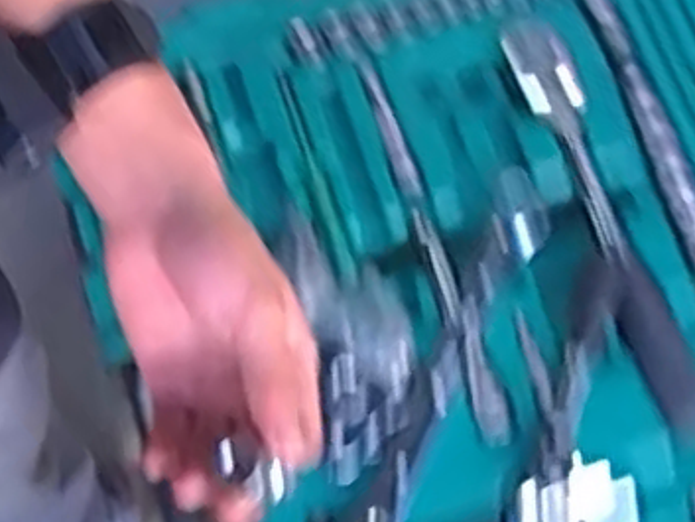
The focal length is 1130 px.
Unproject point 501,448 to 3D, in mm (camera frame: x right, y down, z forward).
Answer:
(79, 98, 614)

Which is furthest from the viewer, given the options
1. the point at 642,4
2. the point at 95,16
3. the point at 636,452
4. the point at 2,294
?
the point at 642,4

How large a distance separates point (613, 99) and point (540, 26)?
6.2 cm

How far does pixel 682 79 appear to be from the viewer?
0.70 meters

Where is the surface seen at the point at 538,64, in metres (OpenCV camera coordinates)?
(0.112, -0.117, 0.688)

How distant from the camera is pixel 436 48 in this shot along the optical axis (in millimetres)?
687

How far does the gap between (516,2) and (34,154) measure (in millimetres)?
366

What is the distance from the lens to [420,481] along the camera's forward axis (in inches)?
23.81

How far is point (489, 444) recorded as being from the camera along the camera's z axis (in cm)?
61.5

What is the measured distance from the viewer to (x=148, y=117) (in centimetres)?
46.4

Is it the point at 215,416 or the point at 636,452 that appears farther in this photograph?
the point at 636,452

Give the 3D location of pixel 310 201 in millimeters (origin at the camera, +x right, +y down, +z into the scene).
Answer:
(-22, -34, 648)

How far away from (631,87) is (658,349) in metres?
0.16

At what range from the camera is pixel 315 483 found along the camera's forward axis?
1.958 ft

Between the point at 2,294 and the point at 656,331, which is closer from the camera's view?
the point at 2,294

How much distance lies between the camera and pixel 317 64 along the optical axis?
67.1 centimetres

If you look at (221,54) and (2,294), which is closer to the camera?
(2,294)

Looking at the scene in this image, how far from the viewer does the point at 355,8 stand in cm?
67.7

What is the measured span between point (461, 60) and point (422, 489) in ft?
0.84

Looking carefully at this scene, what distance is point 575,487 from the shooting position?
0.63m

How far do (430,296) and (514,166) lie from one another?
0.09 m

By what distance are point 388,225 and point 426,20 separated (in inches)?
5.23

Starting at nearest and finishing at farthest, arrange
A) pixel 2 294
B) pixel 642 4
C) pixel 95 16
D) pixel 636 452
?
pixel 95 16
pixel 2 294
pixel 636 452
pixel 642 4
